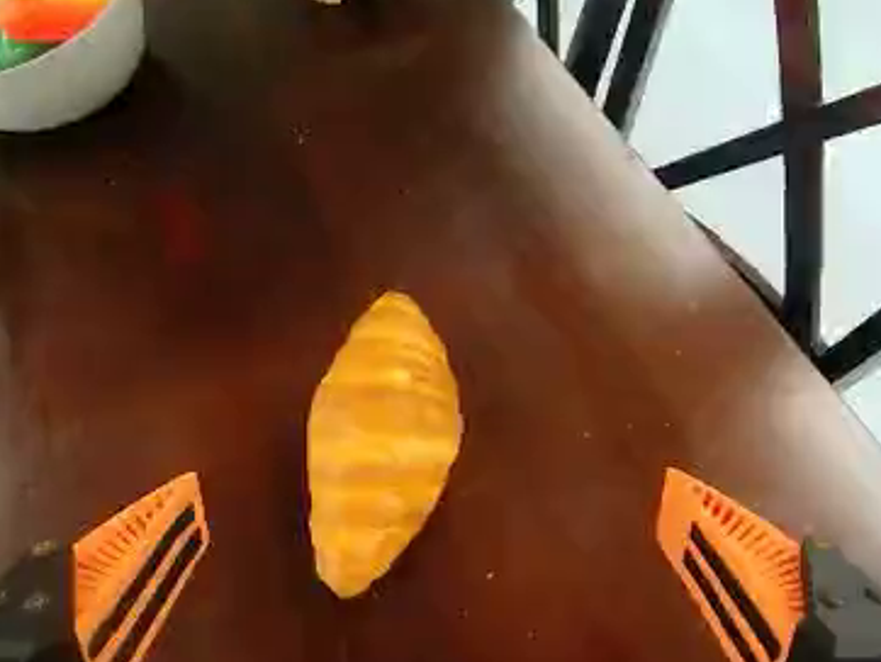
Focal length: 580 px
how big is the croissant lengthwise

0.125m

With the gripper opened to 0.15m, will the croissant fit between the fingers? Answer yes or no.

yes

Pick the farther one: the croissant or the worktop.

the worktop

